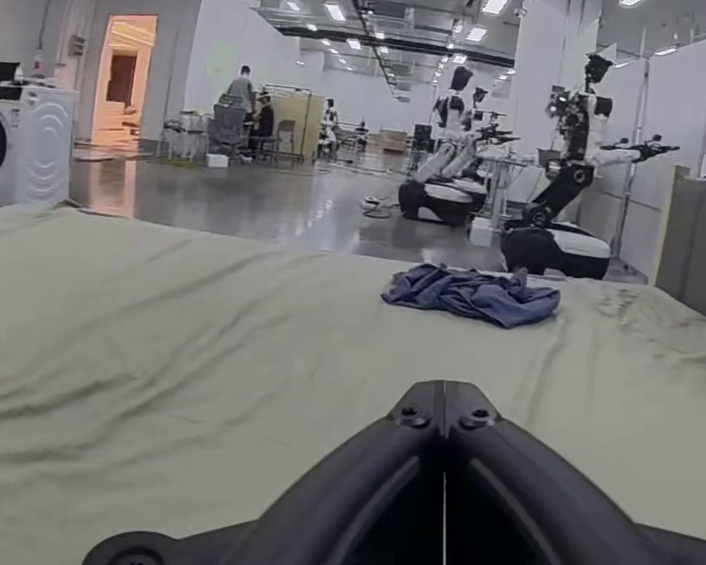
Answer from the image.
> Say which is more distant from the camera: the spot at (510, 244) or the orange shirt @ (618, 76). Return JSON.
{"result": null}
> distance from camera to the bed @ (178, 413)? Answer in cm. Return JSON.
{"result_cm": 46.1}
